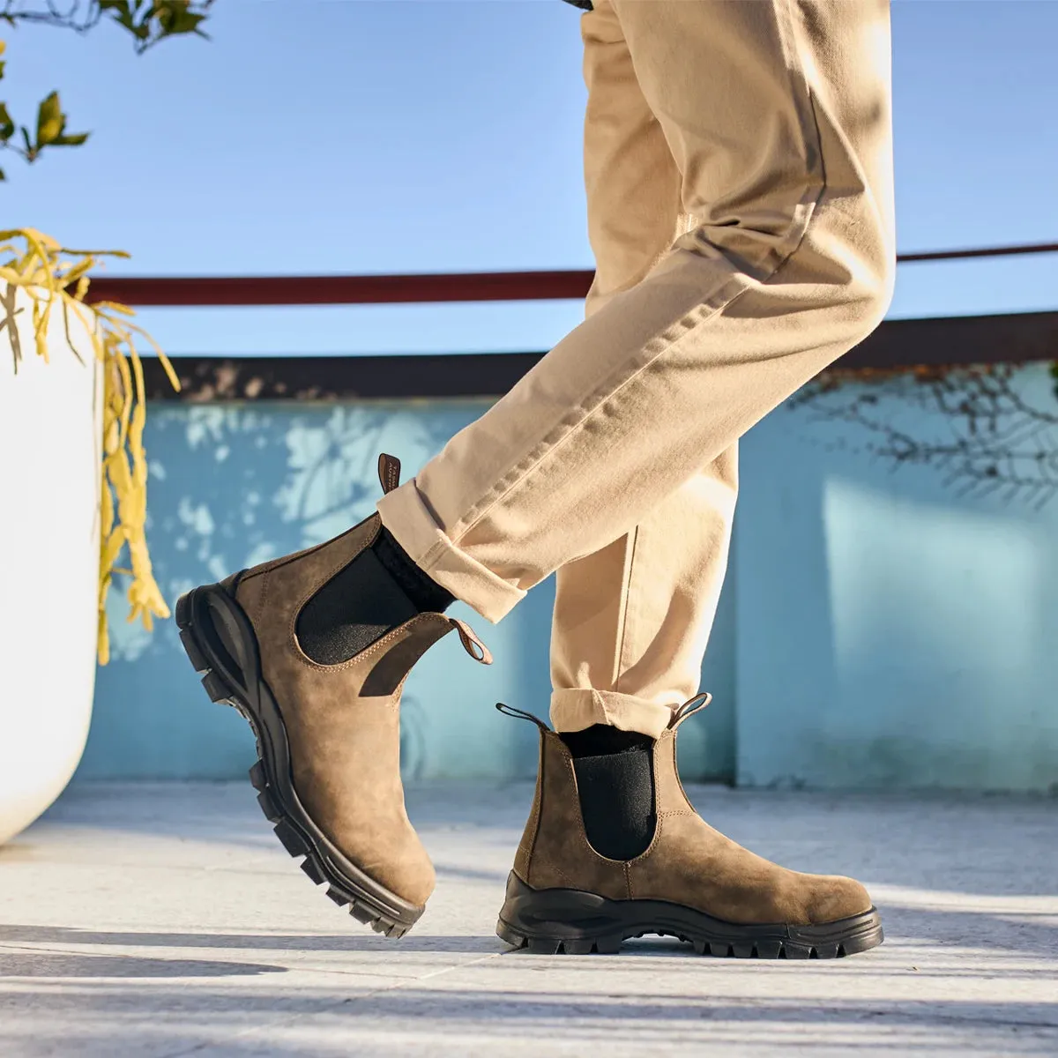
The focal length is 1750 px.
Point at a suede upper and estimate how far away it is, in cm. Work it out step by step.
Pixel: (344, 714)
Edges: (302, 552), (398, 895)
Size in the image = sqrt((398 - 302)^2 + (895 - 552)^2) = 356 px
True size ≈ 26.9 cm
Depth = focal length * true size / size in the image = 1750 * 26.9 / 356 = 132.2 cm
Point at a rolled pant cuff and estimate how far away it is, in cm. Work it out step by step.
Pixel: (444, 555)
Edges: (383, 496), (506, 614)
Size in the image = sqrt((506 - 383)^2 + (614 - 496)^2) = 170 px
True size ≈ 12.3 cm
Depth = focal length * true size / size in the image = 1750 * 12.3 / 170 = 126.6 cm
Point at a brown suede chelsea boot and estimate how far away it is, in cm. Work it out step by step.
Pixel: (328, 704)
Edges: (302, 551), (375, 927)
Size in the image = sqrt((375 - 302)^2 + (927 - 551)^2) = 383 px
True size ≈ 29.0 cm
Depth = focal length * true size / size in the image = 1750 * 29.0 / 383 = 132.5 cm
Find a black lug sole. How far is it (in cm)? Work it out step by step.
Pixel: (665, 919)
Edges: (499, 915), (880, 941)
Size in the image = sqrt((880 - 499)^2 + (941 - 915)^2) = 382 px
True size ≈ 30.9 cm
Depth = focal length * true size / size in the image = 1750 * 30.9 / 382 = 141.6 cm
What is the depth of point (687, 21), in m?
1.256
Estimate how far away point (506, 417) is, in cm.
126.8
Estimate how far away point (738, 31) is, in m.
1.231
